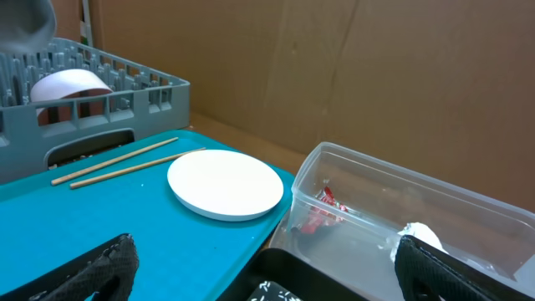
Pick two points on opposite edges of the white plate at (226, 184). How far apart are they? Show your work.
Actual span: about 18.1 cm
Edges: (168, 177), (283, 193)
Apparent span = sqrt((283 - 168)^2 + (193 - 177)^2) = 116 px
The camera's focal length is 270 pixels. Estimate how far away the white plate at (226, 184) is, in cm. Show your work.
Depth = focal length * actual span / apparent span = 270 * 18.1 / 116 = 42.1 cm
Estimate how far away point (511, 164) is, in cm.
48.4
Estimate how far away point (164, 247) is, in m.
0.315
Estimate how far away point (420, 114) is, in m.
0.523
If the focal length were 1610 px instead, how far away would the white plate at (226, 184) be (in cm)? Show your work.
Depth = focal length * actual span / apparent span = 1610 * 18.1 / 116 = 251.2 cm
